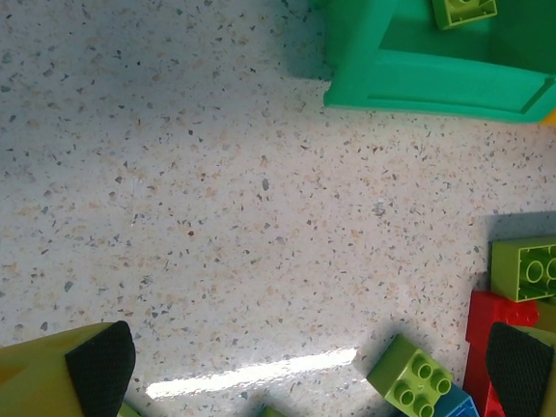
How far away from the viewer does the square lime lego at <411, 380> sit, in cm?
It's about 19.6 centimeters away.

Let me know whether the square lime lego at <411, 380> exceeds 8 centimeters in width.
Nope

